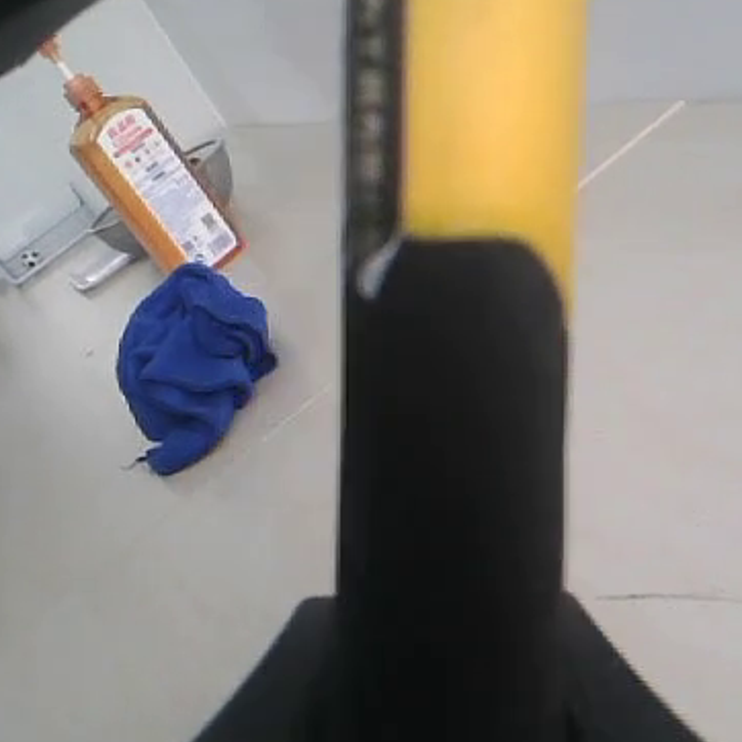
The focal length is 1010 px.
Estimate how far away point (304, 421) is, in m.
0.69
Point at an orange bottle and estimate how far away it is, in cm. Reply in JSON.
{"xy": [124, 146], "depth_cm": 108.3}
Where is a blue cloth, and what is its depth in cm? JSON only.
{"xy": [195, 341], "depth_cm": 78.0}
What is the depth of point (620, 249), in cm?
64.8
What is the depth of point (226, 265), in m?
1.14
